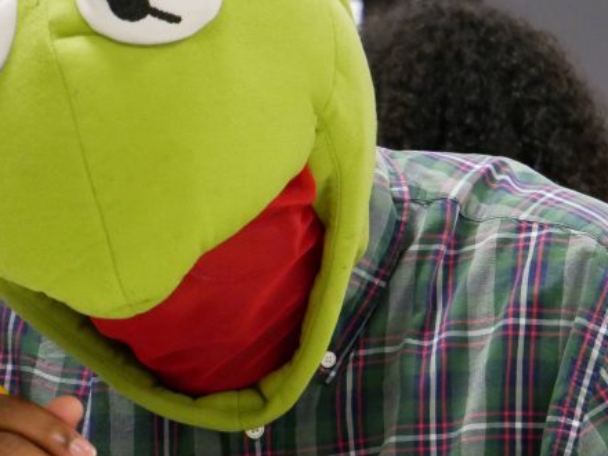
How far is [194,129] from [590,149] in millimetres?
1270

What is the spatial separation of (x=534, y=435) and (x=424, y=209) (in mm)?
160

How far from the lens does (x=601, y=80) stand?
5108mm

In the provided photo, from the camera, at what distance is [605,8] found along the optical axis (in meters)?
5.13

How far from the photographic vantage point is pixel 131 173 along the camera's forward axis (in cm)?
78

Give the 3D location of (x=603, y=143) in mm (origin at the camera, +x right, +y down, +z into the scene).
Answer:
(344, -97, 2007)

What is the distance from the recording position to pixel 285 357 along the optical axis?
973mm

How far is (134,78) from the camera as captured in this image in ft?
2.53

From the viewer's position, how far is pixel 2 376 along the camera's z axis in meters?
1.11

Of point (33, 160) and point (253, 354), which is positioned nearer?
point (33, 160)

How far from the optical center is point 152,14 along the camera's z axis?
775 mm

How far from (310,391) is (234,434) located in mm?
54

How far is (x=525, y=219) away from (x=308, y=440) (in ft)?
0.63

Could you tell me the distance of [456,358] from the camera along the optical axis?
105 cm

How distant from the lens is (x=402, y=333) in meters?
1.06

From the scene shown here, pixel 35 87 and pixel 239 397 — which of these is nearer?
pixel 35 87

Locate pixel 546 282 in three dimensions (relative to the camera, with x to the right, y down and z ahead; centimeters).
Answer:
(15, 3, 104)

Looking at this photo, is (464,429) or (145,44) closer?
(145,44)

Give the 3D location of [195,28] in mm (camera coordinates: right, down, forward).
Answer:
(-49, -91, 789)

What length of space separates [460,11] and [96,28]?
4.42 feet

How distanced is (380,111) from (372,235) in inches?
39.2
